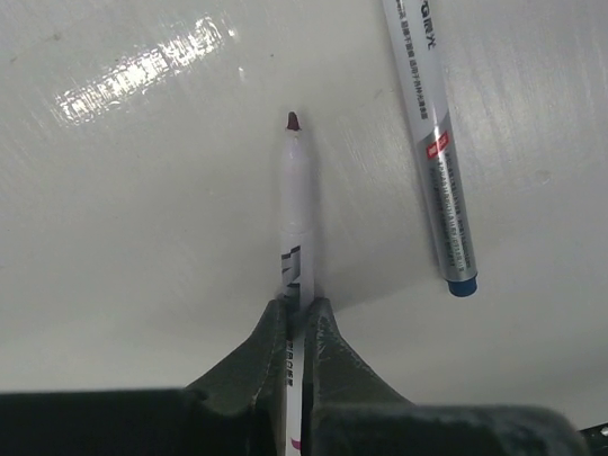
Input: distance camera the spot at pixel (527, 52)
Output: Close to 9.8 cm.
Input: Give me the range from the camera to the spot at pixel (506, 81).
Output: Somewhere near 10.2 cm.
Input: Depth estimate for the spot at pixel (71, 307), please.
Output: The camera is 14.4 cm from the spot at pixel (71, 307).
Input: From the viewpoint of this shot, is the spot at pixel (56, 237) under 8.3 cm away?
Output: no
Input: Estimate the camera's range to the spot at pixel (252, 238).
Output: Close to 12.8 cm.
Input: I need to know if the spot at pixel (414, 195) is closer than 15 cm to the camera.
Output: yes
